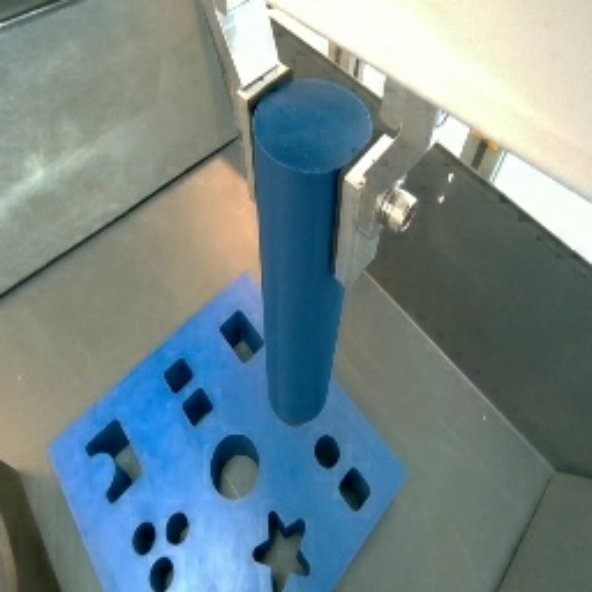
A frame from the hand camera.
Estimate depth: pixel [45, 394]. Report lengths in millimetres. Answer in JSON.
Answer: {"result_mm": 392}
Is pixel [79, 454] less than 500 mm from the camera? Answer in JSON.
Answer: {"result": true}
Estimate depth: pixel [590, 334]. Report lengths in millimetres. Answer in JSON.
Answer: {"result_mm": 297}
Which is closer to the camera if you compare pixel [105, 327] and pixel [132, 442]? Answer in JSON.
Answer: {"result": "pixel [132, 442]"}
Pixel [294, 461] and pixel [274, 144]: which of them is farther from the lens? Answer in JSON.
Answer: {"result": "pixel [294, 461]"}
